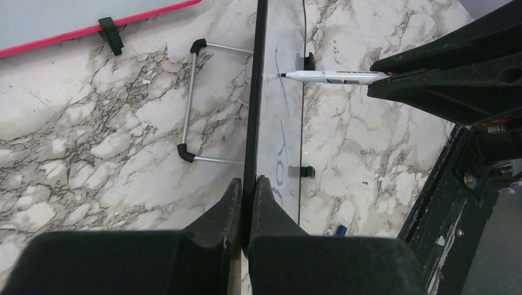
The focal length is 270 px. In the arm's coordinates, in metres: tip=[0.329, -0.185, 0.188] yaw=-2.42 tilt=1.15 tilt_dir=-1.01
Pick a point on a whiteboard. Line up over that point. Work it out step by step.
Whiteboard: pixel (40, 23)
Spot straight below the gripper: (206, 202)
Error right in the picture: about -0.170 m
Error up in the picture: about 0.162 m
Picture right, in the arm's axes = (cos(yaw), sin(yaw)) = (cos(-2.42), sin(-2.42)) = (-0.751, -0.661)
Picture up, in the arm's axes = (-sin(yaw), cos(yaw)) = (0.661, -0.751)
Move = error right * picture right + error up * picture up = -0.170 * (-0.751, -0.661) + 0.162 * (0.661, -0.751) = (0.235, -0.009) m
New position = tip + move = (0.329, -0.185) + (0.235, -0.009) = (0.564, -0.194) m
Length of the move = sqrt(0.235^2 + (-0.009)^2) = 0.235 m
Lined up already (within 0.02 m)? 0.235 >= 0.02, so no
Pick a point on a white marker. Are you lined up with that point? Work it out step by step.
White marker: pixel (363, 78)
Spot straight below the gripper: (206, 202)
Error right in the picture: about 0.087 m
Error up in the picture: about 0.082 m
Picture right, in the arm's axes = (cos(yaw), sin(yaw)) = (cos(-2.42), sin(-2.42)) = (-0.751, -0.661)
Picture up, in the arm's axes = (-sin(yaw), cos(yaw)) = (0.661, -0.751)
Move = error right * picture right + error up * picture up = 0.087 * (-0.751, -0.661) + 0.082 * (0.661, -0.751) = (-0.011, -0.119) m
New position = tip + move = (0.329, -0.185) + (-0.011, -0.119) = (0.318, -0.304) m
Length of the move = sqrt((-0.011)^2 + (-0.119)^2) = 0.120 m
Lined up (within 0.02 m)? 0.120 >= 0.02, so no
